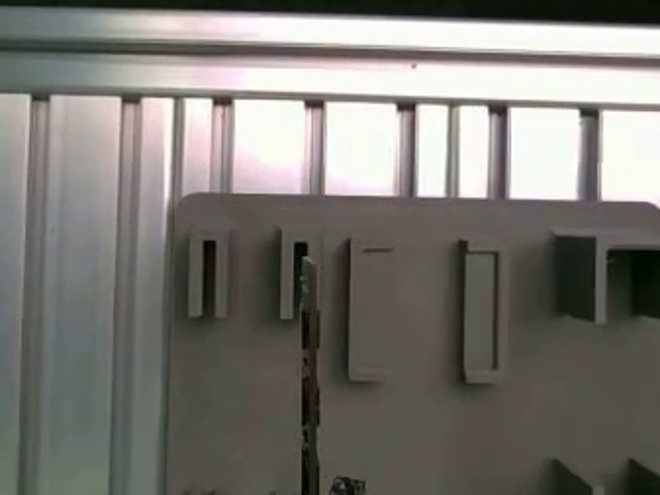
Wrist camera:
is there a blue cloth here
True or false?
False
I want to know how far the spot at (414, 171) is from the camera.
Approximately 336 mm
Find the depth of the grey fixture tray at (416, 411). If something is missing from the image, reply 'none'.
Approximately 333 mm
